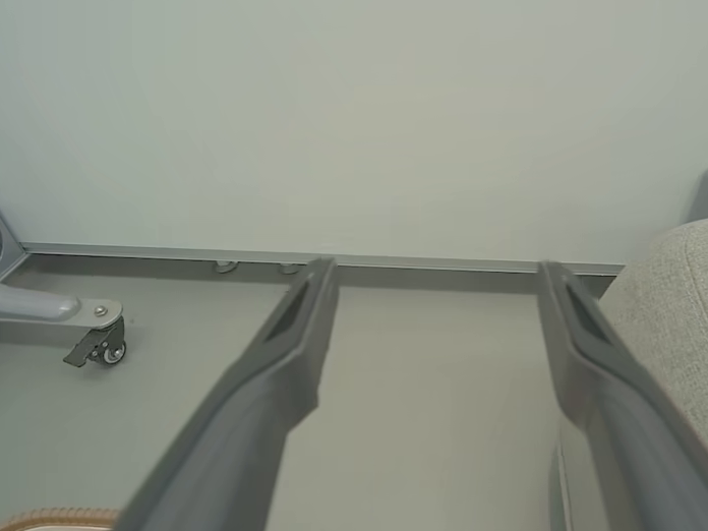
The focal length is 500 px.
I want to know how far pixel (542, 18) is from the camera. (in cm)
The depth is 45.6 centimetres.
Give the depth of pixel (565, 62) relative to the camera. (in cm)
Depth: 47.8 centimetres.
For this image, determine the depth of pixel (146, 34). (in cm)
Pixel (146, 34) sits about 55.0 centimetres away.
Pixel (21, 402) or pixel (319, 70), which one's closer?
I'd say pixel (319, 70).
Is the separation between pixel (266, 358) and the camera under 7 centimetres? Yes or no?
No
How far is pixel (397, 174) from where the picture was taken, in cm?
Pixel (397, 174) sits about 60.4 centimetres away.
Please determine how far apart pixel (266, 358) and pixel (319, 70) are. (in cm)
It comes to 50.6 centimetres.
